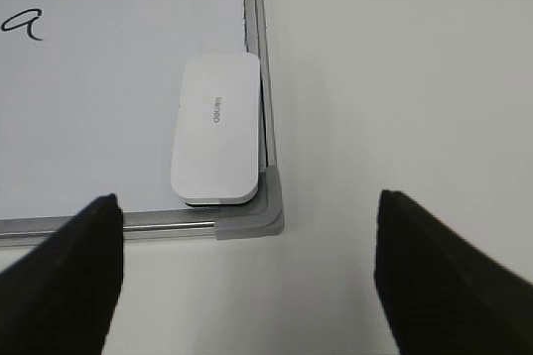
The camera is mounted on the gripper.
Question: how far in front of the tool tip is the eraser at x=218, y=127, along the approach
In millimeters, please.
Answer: 220 mm

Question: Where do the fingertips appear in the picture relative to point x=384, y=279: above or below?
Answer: above

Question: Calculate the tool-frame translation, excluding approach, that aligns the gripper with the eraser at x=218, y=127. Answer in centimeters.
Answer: left 1.7 cm, down 7.3 cm

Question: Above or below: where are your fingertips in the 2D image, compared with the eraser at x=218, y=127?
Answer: below

